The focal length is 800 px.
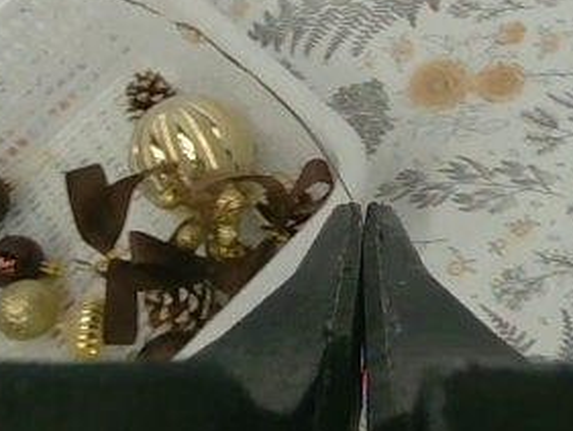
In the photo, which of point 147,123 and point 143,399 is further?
point 147,123

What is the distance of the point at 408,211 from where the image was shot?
47.3 centimetres

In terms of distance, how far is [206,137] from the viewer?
0.472 meters

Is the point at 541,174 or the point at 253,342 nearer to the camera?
the point at 253,342

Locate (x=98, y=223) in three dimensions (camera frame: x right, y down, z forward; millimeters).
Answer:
(-105, 3, 465)

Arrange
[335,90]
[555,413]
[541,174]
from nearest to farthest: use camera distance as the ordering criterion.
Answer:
[555,413], [541,174], [335,90]

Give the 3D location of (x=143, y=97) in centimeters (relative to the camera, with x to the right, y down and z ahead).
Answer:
(-9.8, -8.3, 56.0)

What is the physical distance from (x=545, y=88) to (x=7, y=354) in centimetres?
38.0

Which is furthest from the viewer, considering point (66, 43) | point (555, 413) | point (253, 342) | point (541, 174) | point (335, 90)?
point (66, 43)

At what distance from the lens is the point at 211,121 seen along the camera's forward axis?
1.572 feet

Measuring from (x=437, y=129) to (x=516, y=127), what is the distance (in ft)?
0.165

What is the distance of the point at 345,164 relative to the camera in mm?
375

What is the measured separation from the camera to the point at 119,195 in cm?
47.3

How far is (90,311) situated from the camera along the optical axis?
0.498 meters

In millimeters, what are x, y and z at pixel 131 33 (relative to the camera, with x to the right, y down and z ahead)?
(-119, -140, 617)

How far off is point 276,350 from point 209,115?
15.99 inches

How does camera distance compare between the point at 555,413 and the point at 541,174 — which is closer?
the point at 555,413

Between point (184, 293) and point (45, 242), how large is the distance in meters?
0.173

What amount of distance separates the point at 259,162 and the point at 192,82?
0.390 ft

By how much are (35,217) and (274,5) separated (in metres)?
0.236

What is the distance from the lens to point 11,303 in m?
0.526

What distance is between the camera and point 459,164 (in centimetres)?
47.1

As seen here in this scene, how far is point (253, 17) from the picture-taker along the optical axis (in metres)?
0.611
